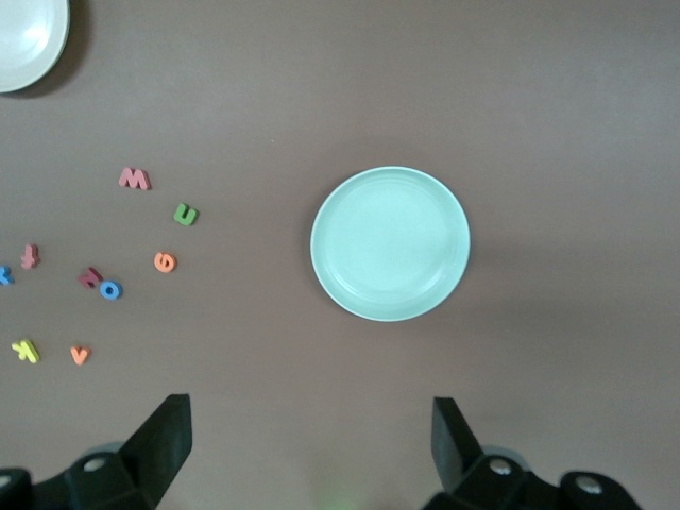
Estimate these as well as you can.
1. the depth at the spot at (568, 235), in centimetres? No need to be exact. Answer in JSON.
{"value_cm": 53}
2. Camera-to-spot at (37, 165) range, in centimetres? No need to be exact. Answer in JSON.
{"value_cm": 52}
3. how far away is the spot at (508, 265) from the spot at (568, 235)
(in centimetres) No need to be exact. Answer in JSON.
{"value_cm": 9}
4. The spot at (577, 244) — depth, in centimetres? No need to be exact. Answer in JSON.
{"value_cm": 53}
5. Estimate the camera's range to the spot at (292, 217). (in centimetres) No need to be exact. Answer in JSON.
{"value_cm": 53}
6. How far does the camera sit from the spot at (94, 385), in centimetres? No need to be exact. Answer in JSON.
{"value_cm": 60}
